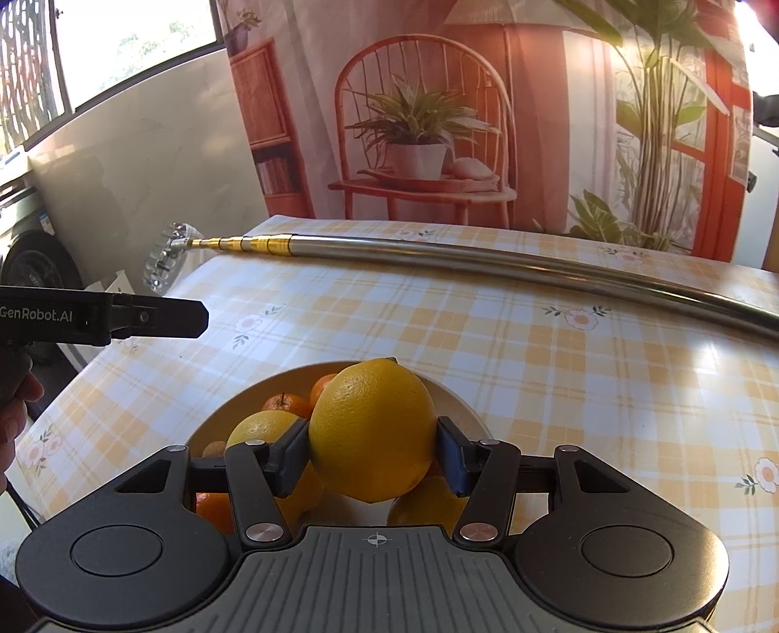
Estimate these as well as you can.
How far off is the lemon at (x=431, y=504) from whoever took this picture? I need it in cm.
That's 12.3 centimeters.
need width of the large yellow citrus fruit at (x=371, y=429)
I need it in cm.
Close to 4.4 centimeters.
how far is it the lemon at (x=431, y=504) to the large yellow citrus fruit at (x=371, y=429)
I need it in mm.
Roughly 39 millimeters.
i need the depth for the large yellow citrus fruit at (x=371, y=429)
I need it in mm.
115 millimeters or so.
